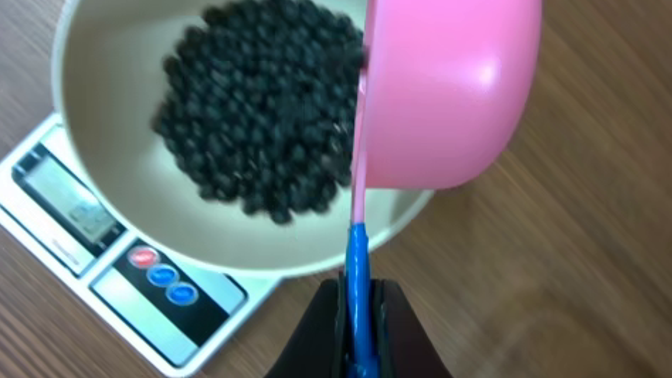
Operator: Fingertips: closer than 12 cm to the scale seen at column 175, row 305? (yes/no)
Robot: no
